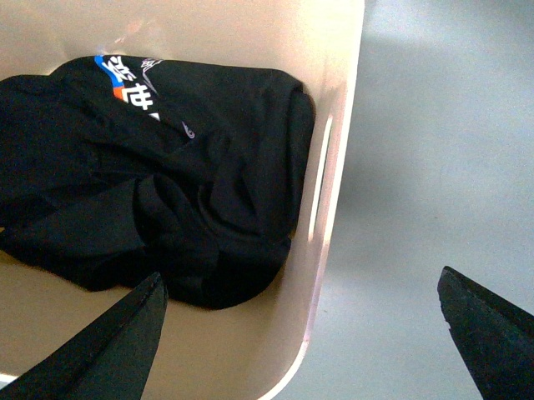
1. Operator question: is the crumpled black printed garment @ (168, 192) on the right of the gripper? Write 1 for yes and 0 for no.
0
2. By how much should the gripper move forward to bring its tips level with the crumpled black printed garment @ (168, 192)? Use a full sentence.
The crumpled black printed garment @ (168, 192) lies ahead of the gripper tips, along the gripper axis, by 21.4 centimetres.
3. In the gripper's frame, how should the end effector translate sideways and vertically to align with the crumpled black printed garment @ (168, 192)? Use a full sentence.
To line the gripper up with the crumpled black printed garment @ (168, 192) in its own frame, it should move 10.7 centimetres left and 8.4 centimetres down.
